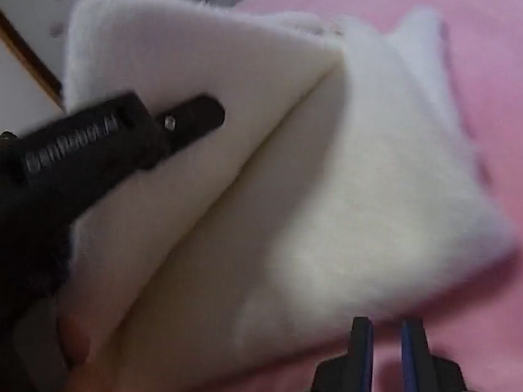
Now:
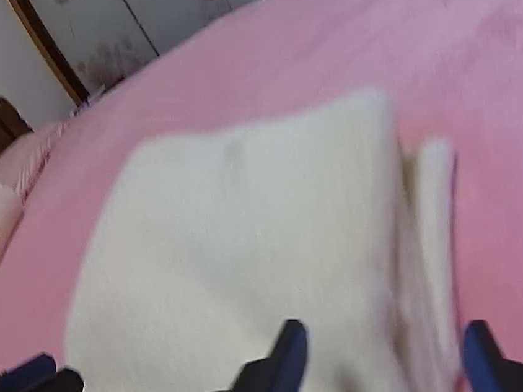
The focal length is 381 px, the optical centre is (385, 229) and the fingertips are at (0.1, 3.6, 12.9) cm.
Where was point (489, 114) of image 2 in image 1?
out of view
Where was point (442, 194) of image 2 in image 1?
[436, 37]
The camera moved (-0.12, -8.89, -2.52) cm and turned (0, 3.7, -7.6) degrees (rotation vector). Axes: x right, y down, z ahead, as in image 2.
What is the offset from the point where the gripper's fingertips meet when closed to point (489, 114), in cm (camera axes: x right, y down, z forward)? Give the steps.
Same point in image 1: out of view, so can't triangulate
Estimated depth ≈ 28.6 cm
Right of the camera ≈ 8.3 cm
Down from the camera ≈ -9.2 cm
Offset = (right, down, depth) - fingertips = (8.3, -9.2, 28.6) - (0.1, 3.6, 12.9) = (8.2, -12.8, 15.7) cm
Between the fingers? no
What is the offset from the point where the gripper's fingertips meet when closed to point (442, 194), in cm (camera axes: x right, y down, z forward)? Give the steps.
Same point in image 1: (436, 37)
Lens distortion: too large to triangulate
Estimated depth ≈ 23.4 cm
Right of the camera = (x - centre x) * depth / focal length = (442 - 385) * 23.4 / 381 = 3.5 cm
Down from the camera = (y - centre y) * depth / focal length = (194 - 229) * 23.4 / 381 = -2.1 cm
Offset = (right, down, depth) - fingertips = (3.5, -2.1, 23.4) - (0.1, 3.6, 12.9) = (3.4, -5.7, 10.5) cm
Between the fingers? no
